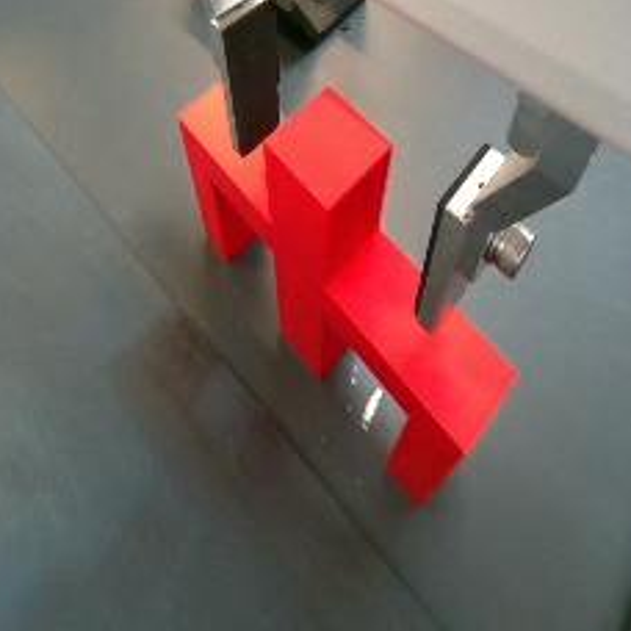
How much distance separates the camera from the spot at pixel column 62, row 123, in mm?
282 mm
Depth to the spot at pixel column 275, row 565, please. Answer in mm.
185 mm
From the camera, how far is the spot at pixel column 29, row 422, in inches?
8.1 in
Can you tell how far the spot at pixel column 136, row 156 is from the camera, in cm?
27.1 cm
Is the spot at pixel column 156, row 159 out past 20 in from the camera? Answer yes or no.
No
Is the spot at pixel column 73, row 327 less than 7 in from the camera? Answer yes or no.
No
